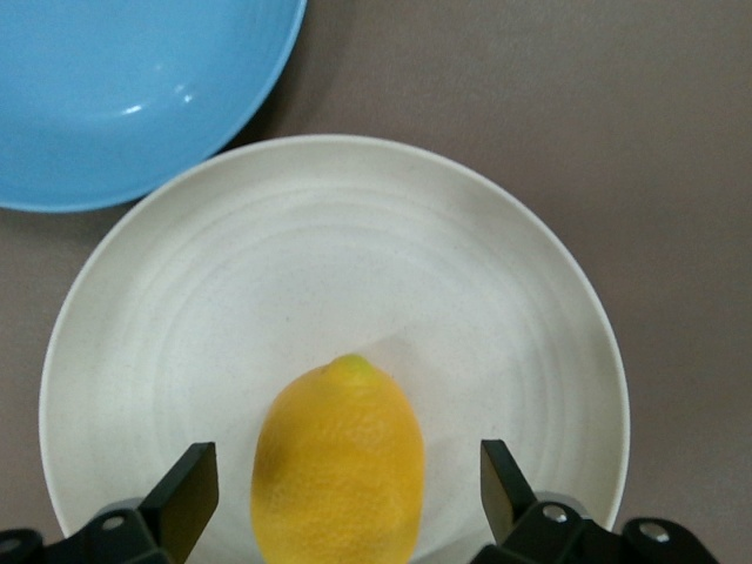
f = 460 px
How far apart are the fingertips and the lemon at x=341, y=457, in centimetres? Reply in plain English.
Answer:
From the fingertips, the distance to the lemon at x=341, y=457 comes to 2.0cm.
